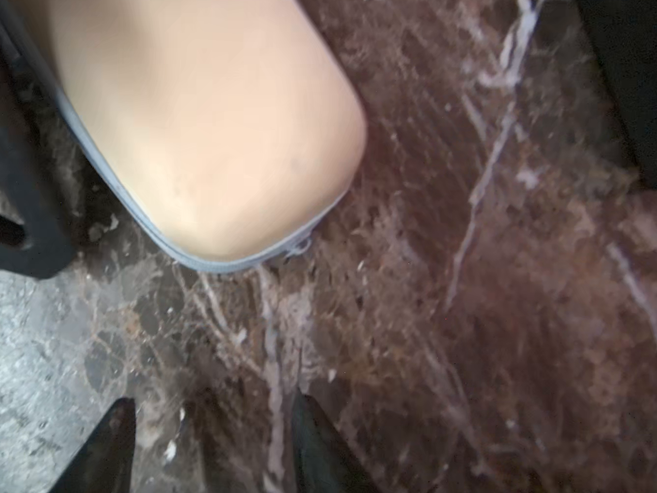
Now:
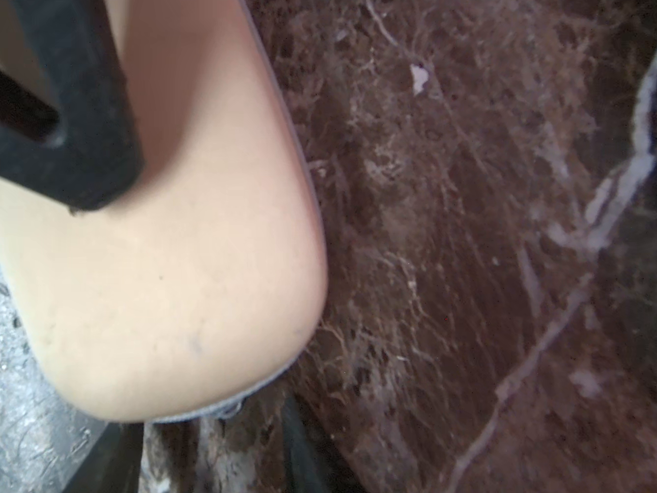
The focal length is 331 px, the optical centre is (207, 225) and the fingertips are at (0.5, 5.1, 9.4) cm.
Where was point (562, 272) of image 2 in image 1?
[494, 105]
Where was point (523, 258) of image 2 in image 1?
[466, 101]
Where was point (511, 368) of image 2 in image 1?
[476, 181]
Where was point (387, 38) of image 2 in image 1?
out of view
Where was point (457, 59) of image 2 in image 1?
out of view
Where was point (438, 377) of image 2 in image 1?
[427, 200]
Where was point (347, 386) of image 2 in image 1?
[364, 223]
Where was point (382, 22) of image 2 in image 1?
out of view
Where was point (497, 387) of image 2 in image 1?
[469, 197]
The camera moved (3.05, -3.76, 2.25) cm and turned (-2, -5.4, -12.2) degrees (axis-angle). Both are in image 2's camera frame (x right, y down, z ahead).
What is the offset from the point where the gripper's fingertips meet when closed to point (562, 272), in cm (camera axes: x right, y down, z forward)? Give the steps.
In image 1: (494, 105)
Lens distortion: small, but non-square pixels can throw off triangulation
Estimated depth ~ 10.4 cm
Right of the camera = (x - centre x) * depth / focal length = (562 - 207) * 10.4 / 331 = 11.2 cm
Down from the camera = (y - centre y) * depth / focal length = (272 - 225) * 10.4 / 331 = 1.5 cm
Offset = (right, down, depth) - fingertips = (11.2, 1.5, 10.4) - (0.5, 5.1, 9.4) = (10.7, -3.6, 1.0) cm
Between the fingers? no
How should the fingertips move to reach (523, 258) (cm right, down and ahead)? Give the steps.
In image 1: (466, 101)
Lens distortion: small, but non-square pixels can throw off triangulation
Estimated depth ~ 10.5 cm
Right of the camera = (x - centre x) * depth / focal length = (523 - 207) * 10.5 / 331 = 10.0 cm
Down from the camera = (y - centre y) * depth / focal length = (258 - 225) * 10.5 / 331 = 1.0 cm
Offset = (right, down, depth) - fingertips = (10.0, 1.0, 10.5) - (0.5, 5.1, 9.4) = (9.5, -4.1, 1.1) cm
Between the fingers? no
